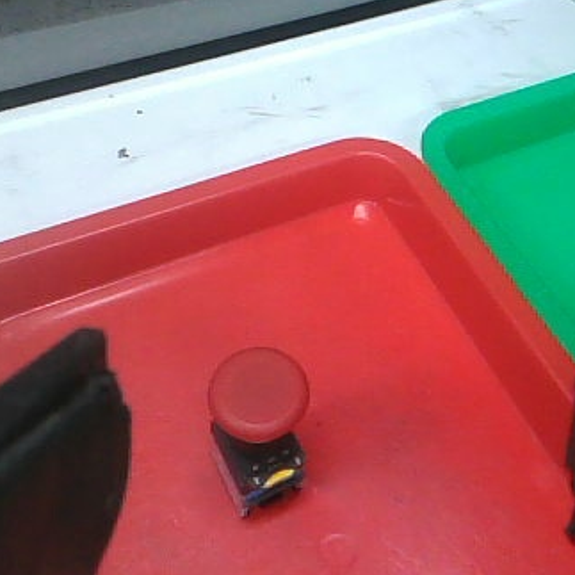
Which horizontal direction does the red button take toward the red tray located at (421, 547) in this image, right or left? right
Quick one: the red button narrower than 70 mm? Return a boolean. true
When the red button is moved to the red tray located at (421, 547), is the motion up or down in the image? down
